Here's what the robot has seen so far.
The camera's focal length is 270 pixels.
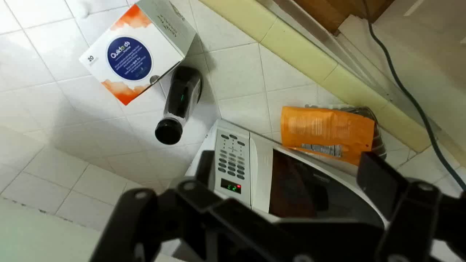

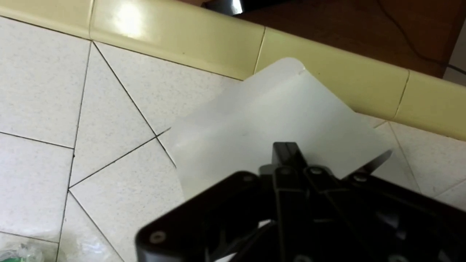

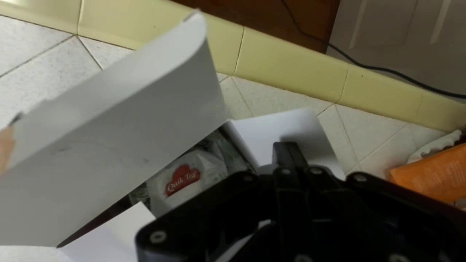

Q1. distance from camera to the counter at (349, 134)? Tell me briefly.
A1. Approximately 38.2 centimeters.

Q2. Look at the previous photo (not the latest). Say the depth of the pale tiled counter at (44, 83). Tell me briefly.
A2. The depth is 25.7 centimeters.

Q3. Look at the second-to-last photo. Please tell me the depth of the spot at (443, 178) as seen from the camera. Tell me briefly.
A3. It's roughly 29.9 centimeters from the lens.

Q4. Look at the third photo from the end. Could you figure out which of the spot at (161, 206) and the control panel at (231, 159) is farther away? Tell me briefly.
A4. the control panel at (231, 159)

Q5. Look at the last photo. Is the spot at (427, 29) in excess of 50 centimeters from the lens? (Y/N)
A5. Y.

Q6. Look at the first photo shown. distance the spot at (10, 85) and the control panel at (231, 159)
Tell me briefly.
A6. About 51.3 centimeters.

